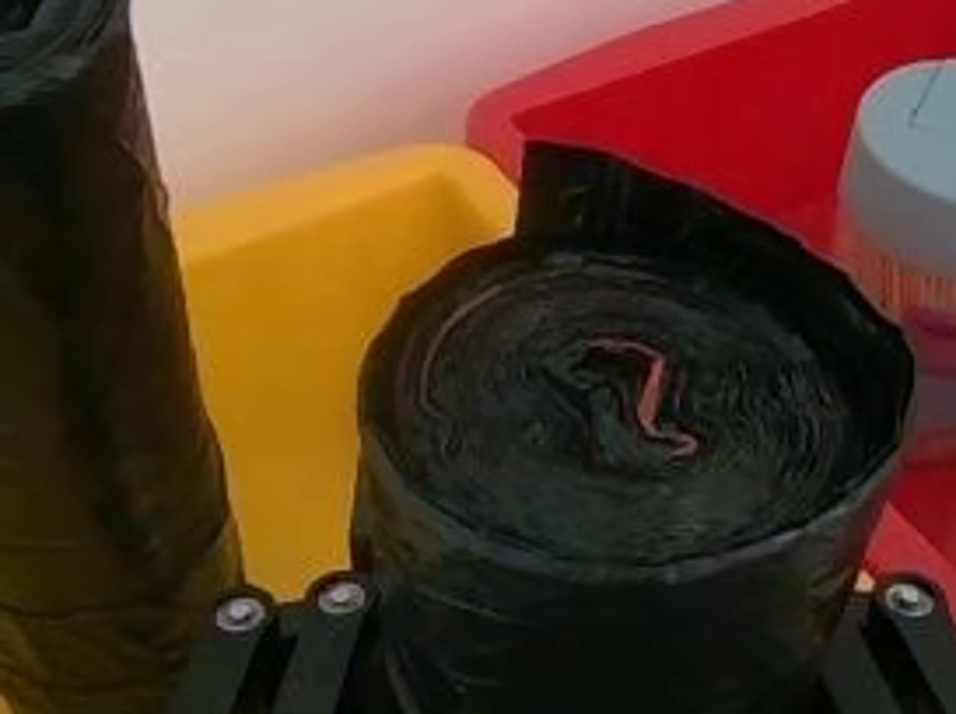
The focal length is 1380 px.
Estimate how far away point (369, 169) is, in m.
0.29
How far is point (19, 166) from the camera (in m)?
0.16
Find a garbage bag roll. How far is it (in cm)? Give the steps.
Pixel: (614, 463)
Edge pixels: (359, 417), (848, 587)
Apparent size = √((848 - 359)² + (587 - 417)²) = 518 px
Real size ≈ 4.5 cm
Distance from the camera = focal length × real size / apparent size = 1380 × 4.5 / 518 = 12.0 cm
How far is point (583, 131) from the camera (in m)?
0.32
